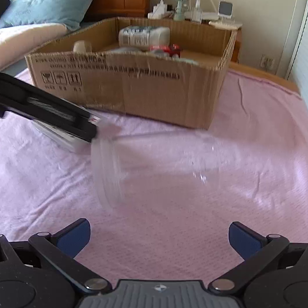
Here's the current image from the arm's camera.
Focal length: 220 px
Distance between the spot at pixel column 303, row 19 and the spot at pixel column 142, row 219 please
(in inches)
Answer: About 50.9 inches
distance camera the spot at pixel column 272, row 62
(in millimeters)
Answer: About 1074 millimeters
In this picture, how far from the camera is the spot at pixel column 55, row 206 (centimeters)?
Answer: About 16.7 centimeters
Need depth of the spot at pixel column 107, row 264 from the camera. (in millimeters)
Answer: About 134 millimeters
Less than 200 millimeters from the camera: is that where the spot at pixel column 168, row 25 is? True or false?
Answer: False
